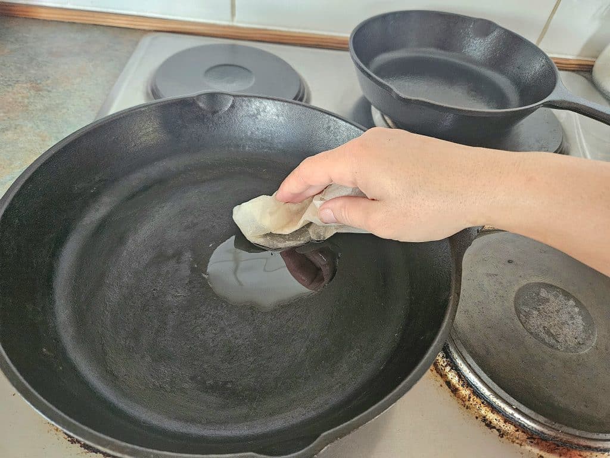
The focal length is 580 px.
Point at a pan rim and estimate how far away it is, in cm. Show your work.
Position in the image: (438, 104)
Edges: (350, 49), (553, 92)
Size in the image = sqrt((553 - 350)^2 + (92 - 49)^2) = 208 px
Actual size: about 20.5 cm
Distance from the camera = focal length * actual size / size in the image = 580 * 20.5 / 208 = 57.2 cm
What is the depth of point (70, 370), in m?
0.478
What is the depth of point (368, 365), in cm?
50.0
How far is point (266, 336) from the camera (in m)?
0.511
